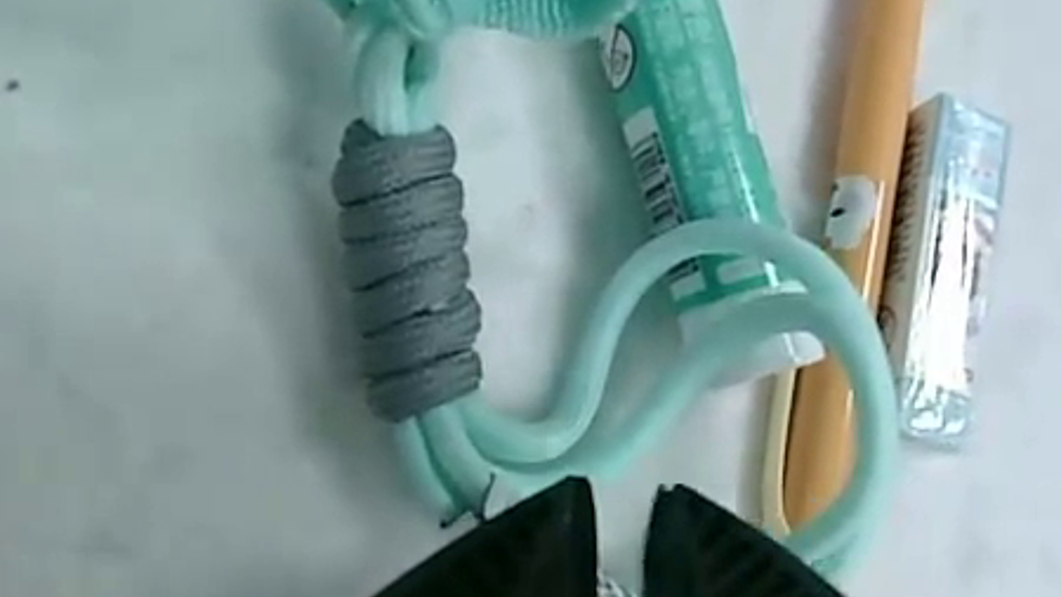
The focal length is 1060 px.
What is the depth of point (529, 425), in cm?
14.2
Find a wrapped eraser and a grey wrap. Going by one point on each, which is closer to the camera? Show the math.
Wrapped eraser: at (956, 265), depth ≈ 17.4 cm
Grey wrap: at (409, 265), depth ≈ 12.7 cm
Depths: 12.7 < 17.4
Closer to the camera: grey wrap
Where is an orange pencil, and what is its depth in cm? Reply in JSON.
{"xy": [871, 161], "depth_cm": 17.5}
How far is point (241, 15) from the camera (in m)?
0.144
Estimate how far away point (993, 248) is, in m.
0.198
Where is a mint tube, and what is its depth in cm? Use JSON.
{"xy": [694, 112], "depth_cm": 14.9}
